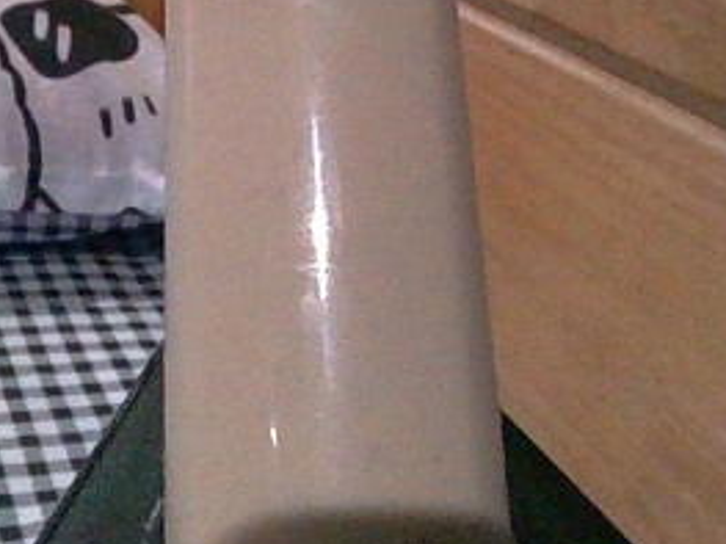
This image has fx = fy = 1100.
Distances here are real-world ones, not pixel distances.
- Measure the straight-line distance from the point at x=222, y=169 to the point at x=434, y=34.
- 0.019 metres
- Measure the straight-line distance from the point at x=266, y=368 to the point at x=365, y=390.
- 0.006 metres
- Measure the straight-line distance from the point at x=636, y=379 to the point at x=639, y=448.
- 0.026 metres
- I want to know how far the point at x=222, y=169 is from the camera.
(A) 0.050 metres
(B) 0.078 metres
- B
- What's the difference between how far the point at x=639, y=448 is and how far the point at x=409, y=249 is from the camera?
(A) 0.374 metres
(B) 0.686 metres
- A
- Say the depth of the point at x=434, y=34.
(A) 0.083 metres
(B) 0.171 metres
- A
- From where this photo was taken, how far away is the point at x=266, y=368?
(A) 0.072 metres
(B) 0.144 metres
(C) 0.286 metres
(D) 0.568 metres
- A
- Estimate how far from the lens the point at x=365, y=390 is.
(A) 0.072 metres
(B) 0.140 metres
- A
